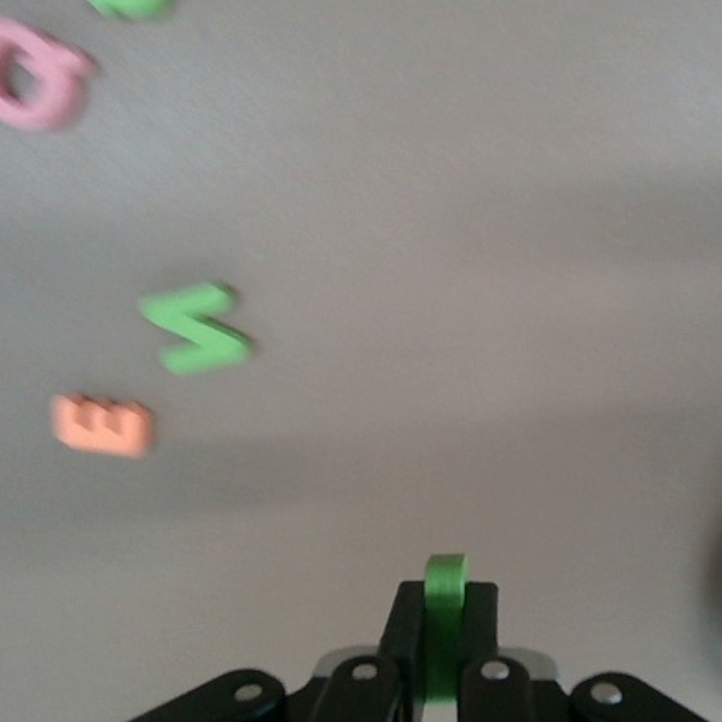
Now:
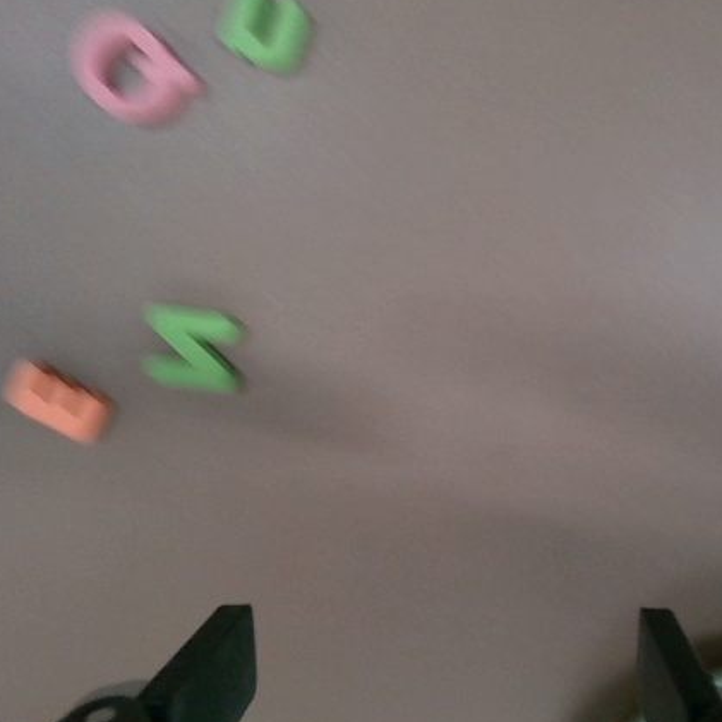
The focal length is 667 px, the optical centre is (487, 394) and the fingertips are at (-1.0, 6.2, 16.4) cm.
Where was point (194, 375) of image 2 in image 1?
[208, 354]
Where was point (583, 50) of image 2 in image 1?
out of view
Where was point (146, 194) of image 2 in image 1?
[91, 194]
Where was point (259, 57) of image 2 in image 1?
[131, 5]
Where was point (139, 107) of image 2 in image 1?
[45, 107]
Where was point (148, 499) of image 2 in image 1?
[218, 490]
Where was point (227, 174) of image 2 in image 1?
[154, 142]
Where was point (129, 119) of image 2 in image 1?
[41, 124]
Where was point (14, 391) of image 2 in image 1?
[62, 430]
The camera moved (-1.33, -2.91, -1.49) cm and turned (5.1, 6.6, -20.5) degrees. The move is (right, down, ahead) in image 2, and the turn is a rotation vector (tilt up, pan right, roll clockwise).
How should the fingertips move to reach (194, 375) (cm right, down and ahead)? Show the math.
Match in image 1: (208, 354)
Lens distortion: small
Corrected for the turn = (208, 354) rotated by (-5.1, -6.6, 20.5) degrees = (140, 298)
Shift in y = 298 − 375 = -77 px
Pixels from centre = 298 − 394 = -96 px
Depth = (focal length × move down − pixels from centre × move ahead) / shift = (667 × (-2.91) − (-96) × (-1.49)) / (-77) = (-1940.97 − 143.04) / (-77) = -2084.01 / (-77) = 27.1 cm
Right of the camera = (x − centre x) × depth / focal length = (194 − 487) × 27.1 / 667 = -11.9 cm
Down from the camera = (y − centre y) × depth / focal length = (375 − 394) × 27.1 / 667 = -0.8 cm
From the fingertips = (right, down, depth) − fingertips = (-11.9, -0.8, 27.1) − (-1.0, 6.2, 16.4) = (-10.9, -7.0, 10.7) cm
Between the fingers? no
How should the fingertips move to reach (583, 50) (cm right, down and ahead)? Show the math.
Match in image 1: out of view, so can't triangulate
Estimated depth ≈ 24.8 cm
Right of the camera = (x − centre x) × depth / focal length = (583 − 487) × 24.8 / 667 = 3.6 cm
Down from the camera = (y − centre y) × depth / focal length = (50 − 394) × 24.8 / 667 = -12.8 cm
From the fingertips = (right, down, depth) − fingertips = (3.6, -12.8, 24.8) − (-1.0, 6.2, 16.4) = (4.6, -19.0, 8.4) cm
Between the fingers? no
